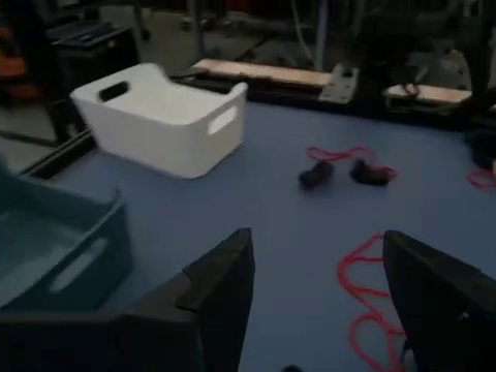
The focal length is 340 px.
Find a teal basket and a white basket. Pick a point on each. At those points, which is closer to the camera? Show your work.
Teal basket: pixel (44, 246), depth ≈ 32.6 cm
White basket: pixel (168, 124), depth ≈ 36.3 cm
Compare the depths: 32.6 < 36.3
Answer: teal basket
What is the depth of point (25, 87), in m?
2.429
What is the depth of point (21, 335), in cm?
3.5
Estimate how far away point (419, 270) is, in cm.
8.3
